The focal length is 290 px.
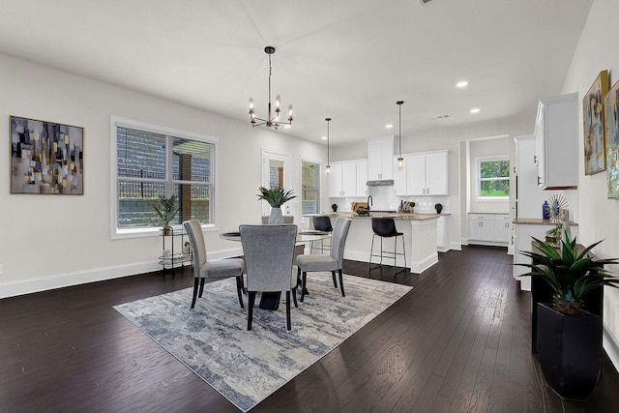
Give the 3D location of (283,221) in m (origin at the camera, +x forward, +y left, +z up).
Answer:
(3.81, 0.34, -0.19)

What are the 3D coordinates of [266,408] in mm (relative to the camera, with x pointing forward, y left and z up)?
(1618, 243, -1139)

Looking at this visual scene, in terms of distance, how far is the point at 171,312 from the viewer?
3.01 m

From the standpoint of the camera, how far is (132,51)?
3.37 meters

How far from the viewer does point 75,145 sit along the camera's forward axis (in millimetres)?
3973

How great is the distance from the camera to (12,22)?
2814mm

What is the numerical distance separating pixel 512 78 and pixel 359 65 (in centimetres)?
231

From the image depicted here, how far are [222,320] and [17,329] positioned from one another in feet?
5.99

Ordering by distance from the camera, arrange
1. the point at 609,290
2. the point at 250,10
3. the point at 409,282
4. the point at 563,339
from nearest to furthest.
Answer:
the point at 563,339
the point at 609,290
the point at 250,10
the point at 409,282

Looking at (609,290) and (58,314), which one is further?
(58,314)

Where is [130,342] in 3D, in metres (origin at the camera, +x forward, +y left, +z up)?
(2.38, 1.49, -1.13)

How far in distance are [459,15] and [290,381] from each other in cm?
345

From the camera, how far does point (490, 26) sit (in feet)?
9.51

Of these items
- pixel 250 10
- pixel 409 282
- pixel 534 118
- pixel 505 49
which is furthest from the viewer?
pixel 534 118

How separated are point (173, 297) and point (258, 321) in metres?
1.37

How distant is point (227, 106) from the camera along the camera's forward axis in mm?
5293

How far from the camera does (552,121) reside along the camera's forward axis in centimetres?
319

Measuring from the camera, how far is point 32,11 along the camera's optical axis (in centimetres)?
265

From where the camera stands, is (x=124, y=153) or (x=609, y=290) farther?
(x=124, y=153)

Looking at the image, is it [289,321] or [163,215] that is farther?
[163,215]

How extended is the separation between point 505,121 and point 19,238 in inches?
338

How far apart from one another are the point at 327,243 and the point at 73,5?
494 cm

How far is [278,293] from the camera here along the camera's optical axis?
310 centimetres
